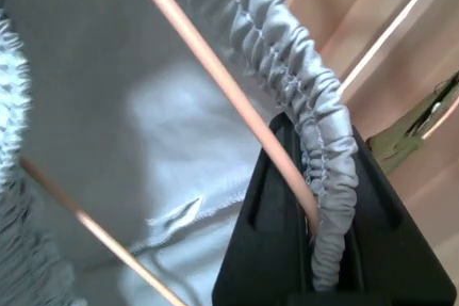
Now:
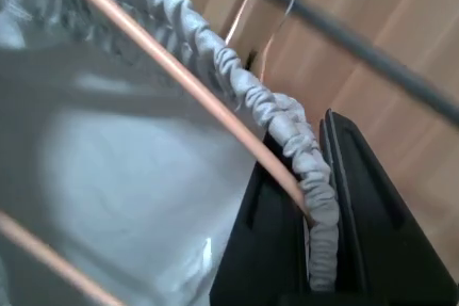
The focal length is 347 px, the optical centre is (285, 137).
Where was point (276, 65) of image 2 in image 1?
[435, 77]
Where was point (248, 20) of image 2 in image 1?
[414, 20]
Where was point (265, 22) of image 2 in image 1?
[436, 25]
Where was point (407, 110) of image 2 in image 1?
out of view
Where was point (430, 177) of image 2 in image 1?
out of view
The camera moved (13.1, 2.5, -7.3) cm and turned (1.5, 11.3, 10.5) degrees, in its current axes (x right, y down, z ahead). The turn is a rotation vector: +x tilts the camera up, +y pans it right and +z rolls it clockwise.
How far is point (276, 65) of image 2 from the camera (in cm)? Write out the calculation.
Same point in image 1: (435, 77)
Lens distortion: small
Without the rotation = (435, 77) rotated by (-1.5, -11.3, -10.5) degrees = (348, 71)
Shift in x = 348 - 276 = 72 px
Pixels from centre = 348 - 285 = 63 px
Depth = (focal length * move right - pixels from centre * move ahead) / shift = (347 * 13.1 - 63 * (-7.3)) / 72 = (4545.7 - (-459.9)) / 72 = 5005.6 / 72 = 69.5 cm
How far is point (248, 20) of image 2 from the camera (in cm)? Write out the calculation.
Same point in image 1: (414, 20)
Lens distortion: small
Without the rotation = (414, 20) rotated by (-1.5, -11.3, -10.5) degrees = (319, 21)
Shift in x = 319 - 248 = 71 px
Pixels from centre = 319 - 285 = 34 px
Depth = (focal length * move right - pixels from centre * move ahead) / shift = (347 * 13.1 - 34 * (-7.3)) / 71 = (4545.7 - (-248.2)) / 71 = 4793.9 / 71 = 67.5 cm
